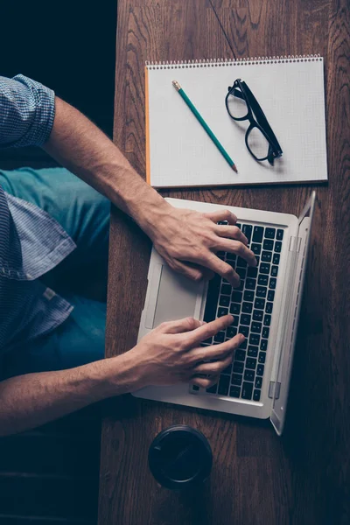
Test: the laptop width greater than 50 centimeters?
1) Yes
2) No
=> 2)
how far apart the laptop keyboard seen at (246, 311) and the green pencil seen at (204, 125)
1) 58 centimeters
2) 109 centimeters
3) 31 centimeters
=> 3)
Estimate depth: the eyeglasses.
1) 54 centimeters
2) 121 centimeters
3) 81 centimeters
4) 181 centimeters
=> 2)
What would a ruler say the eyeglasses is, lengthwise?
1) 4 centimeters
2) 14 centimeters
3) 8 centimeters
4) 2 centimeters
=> 2)
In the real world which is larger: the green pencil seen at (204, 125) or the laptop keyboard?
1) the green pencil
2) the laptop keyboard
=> 2)
